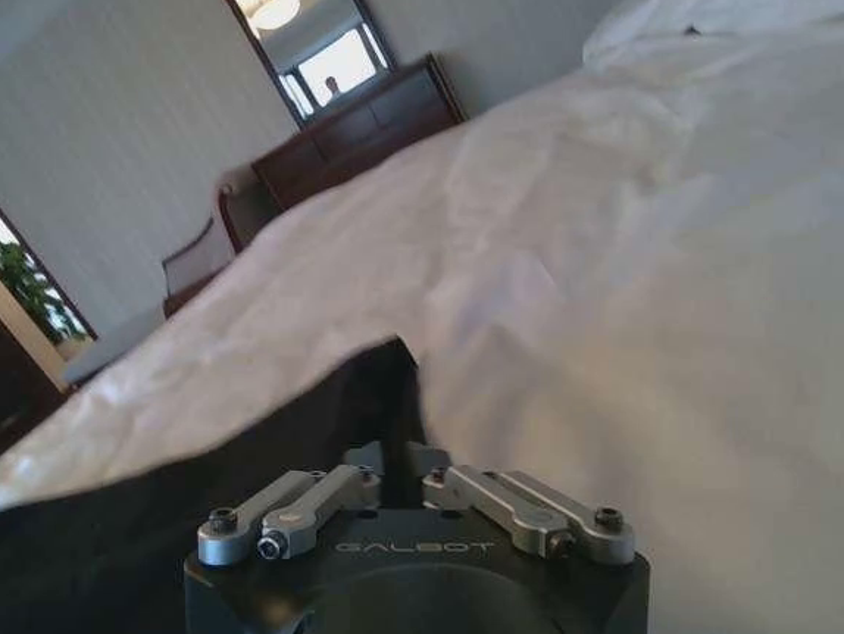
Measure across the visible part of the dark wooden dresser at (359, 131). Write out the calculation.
Physical span ≈ 115.2 cm
Endpoints: (264, 181), (449, 85)
Apparent span = √((449 − 264)² + (181 − 85)²) = 208 px
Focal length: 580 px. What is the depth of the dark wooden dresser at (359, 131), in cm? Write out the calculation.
Depth = focal length × physical span / apparent span = 580 × 115.2 / 208 = 321.2 cm
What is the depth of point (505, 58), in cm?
325.6
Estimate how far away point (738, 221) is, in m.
0.290
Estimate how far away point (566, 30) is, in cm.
314.3
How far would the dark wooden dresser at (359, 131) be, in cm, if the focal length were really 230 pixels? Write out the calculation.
Depth = focal length × physical span / apparent span = 230 × 115.2 / 208 = 127.4 cm
